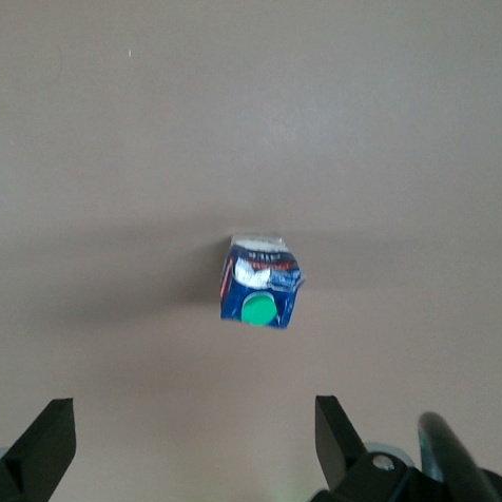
* **the blue milk carton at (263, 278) camera range:** 387 mm.
* **gripper-frame up/down to the blue milk carton:** Up 11 mm.
* **the blue milk carton L-R distance from jaws:** Right 52 mm.
